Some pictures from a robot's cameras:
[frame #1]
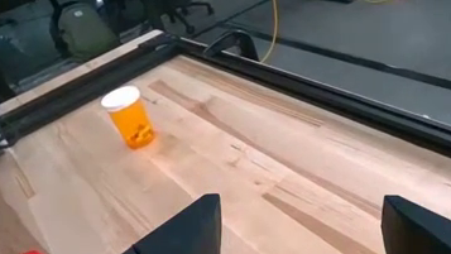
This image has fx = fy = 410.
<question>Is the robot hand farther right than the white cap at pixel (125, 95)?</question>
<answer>yes</answer>
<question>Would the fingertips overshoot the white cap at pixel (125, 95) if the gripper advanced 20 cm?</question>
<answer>no</answer>
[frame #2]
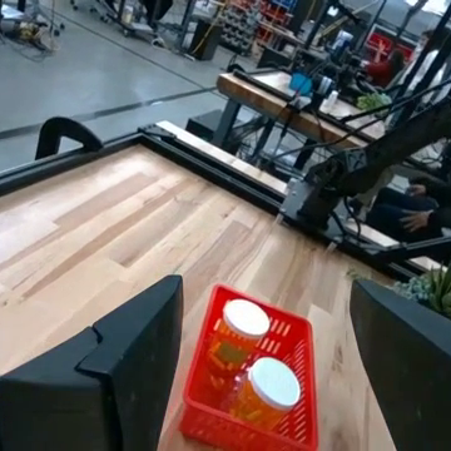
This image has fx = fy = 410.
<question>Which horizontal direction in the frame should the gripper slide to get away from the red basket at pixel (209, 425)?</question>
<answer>right</answer>
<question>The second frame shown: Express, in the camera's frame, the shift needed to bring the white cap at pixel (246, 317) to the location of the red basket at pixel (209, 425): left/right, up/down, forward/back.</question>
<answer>left by 3.0 cm / down by 6.9 cm / back by 7.1 cm</answer>
